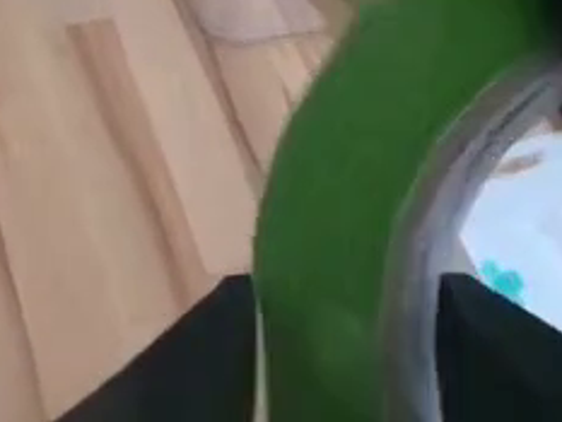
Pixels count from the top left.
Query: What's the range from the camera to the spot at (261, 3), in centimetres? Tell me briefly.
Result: From the lens, the spot at (261, 3) is about 51.8 cm away.
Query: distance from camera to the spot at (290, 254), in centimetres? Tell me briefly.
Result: The depth of the spot at (290, 254) is 10.7 cm.
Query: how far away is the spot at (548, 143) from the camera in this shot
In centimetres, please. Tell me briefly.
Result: In camera coordinates, the spot at (548, 143) has a depth of 42.2 cm.
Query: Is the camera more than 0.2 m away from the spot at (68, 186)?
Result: yes
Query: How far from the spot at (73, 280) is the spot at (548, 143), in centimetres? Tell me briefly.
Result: Straight-line distance, the spot at (548, 143) to the spot at (73, 280): 25.8 cm.
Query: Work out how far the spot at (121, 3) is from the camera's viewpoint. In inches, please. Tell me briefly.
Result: Seen from the camera, the spot at (121, 3) lies at a depth of 19.0 in.
